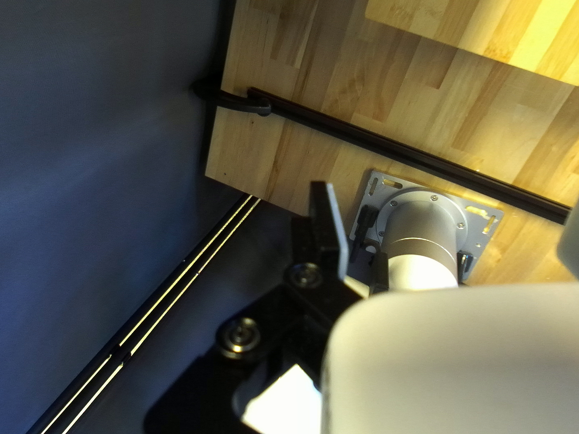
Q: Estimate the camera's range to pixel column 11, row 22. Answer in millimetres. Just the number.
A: 299
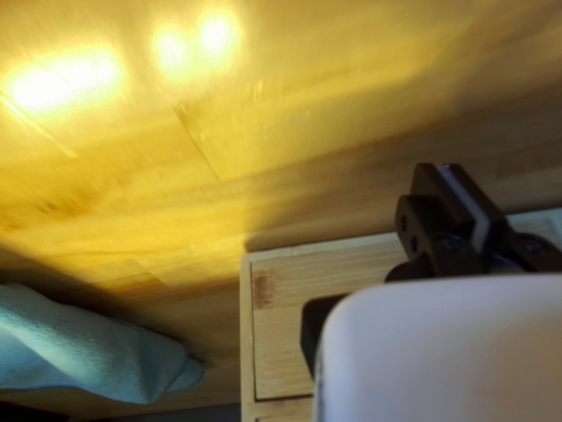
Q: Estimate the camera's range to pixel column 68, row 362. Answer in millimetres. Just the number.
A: 258
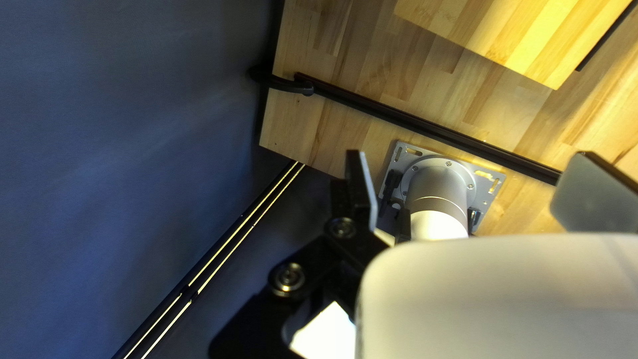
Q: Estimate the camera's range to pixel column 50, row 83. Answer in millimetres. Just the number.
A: 291
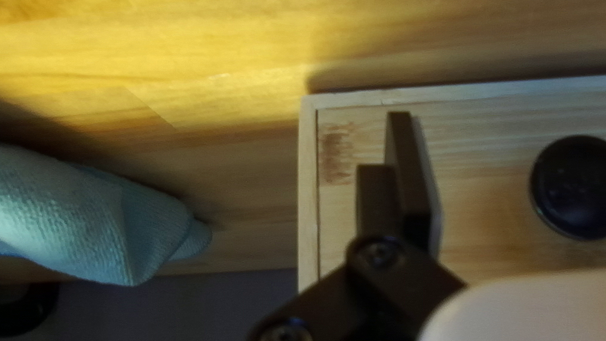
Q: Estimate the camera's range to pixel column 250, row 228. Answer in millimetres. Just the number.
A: 446
